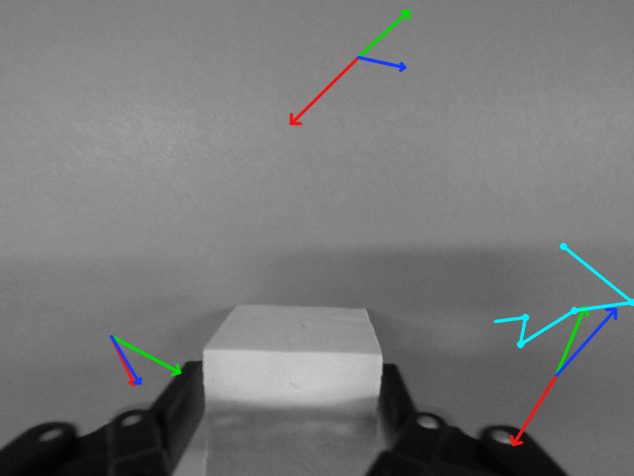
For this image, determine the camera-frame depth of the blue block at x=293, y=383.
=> 12.6cm.
